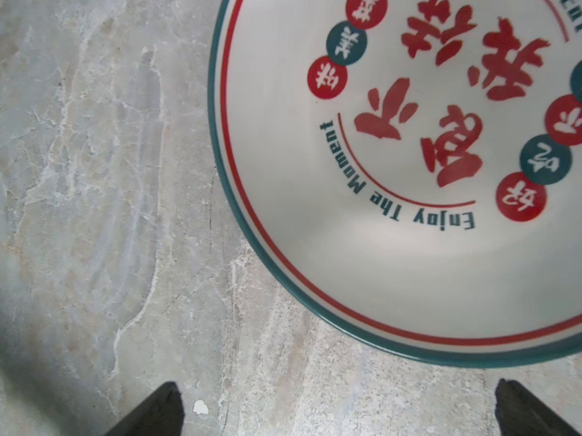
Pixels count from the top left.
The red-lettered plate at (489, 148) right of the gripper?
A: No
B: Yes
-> B
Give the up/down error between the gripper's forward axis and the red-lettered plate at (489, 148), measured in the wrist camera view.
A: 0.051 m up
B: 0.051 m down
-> A
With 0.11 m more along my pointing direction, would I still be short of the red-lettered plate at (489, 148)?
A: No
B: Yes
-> A
